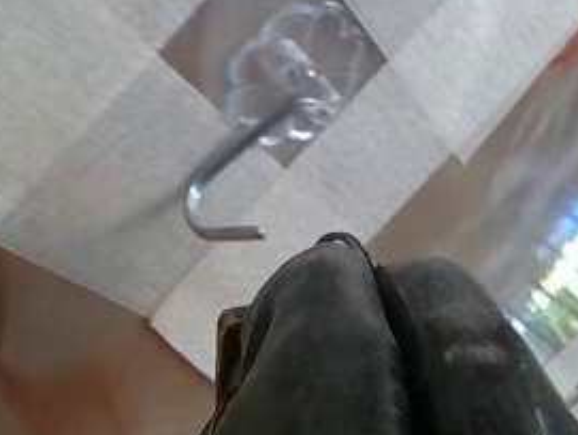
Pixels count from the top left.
<question>Which of the spot at (521, 229) and the spot at (338, 197) is at the greater distance from the camera?</question>
<answer>The spot at (521, 229).</answer>
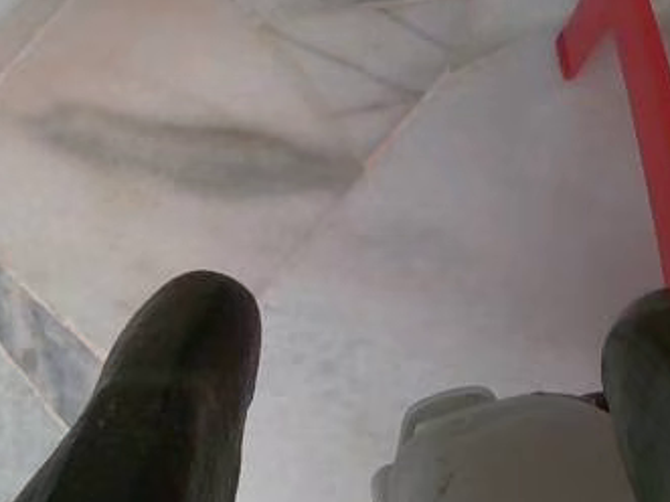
<question>Which of the spot at (108, 148) and the stool leg located at (654, 77) is at the greater distance from the camera?</question>
<answer>The spot at (108, 148).</answer>
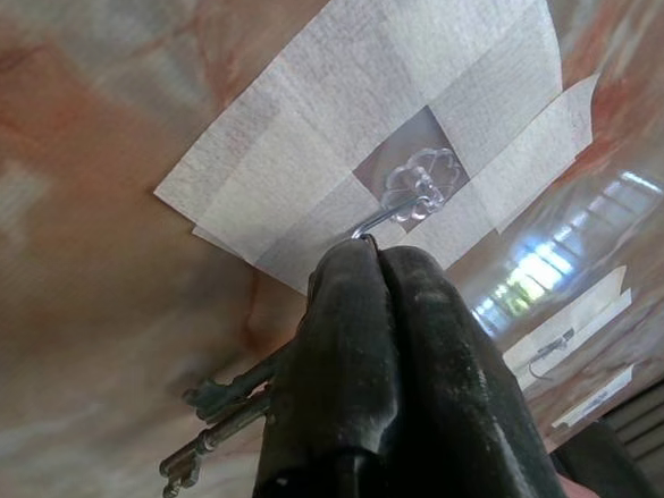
<question>Which of the spot at (5, 370) and the spot at (488, 359) is at the greater distance from the camera?</question>
<answer>The spot at (5, 370).</answer>
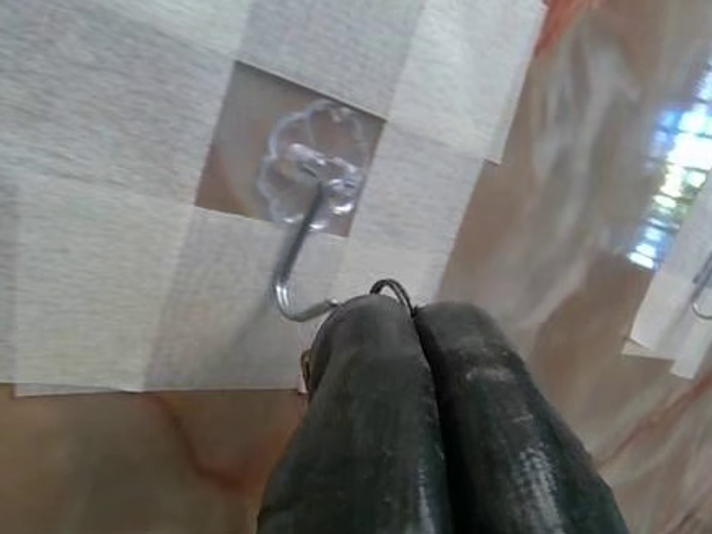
<question>Which of the hook located at (298, 238) and the spot at (685, 385) is at the greater distance from the camera?</question>
<answer>The spot at (685, 385).</answer>
